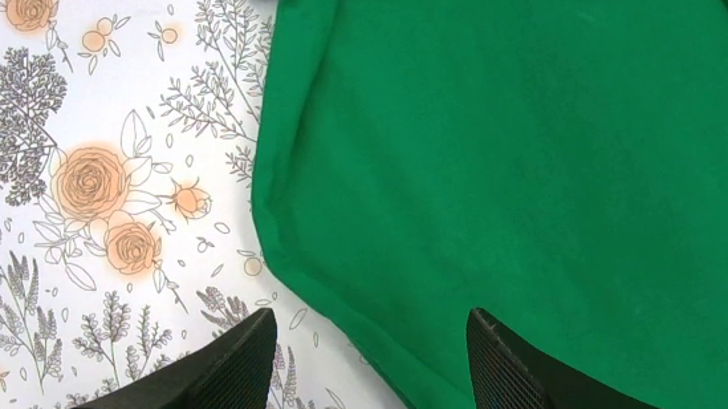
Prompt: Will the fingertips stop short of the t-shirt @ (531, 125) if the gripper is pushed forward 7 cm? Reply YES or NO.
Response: YES

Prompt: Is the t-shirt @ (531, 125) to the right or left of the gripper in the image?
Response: right

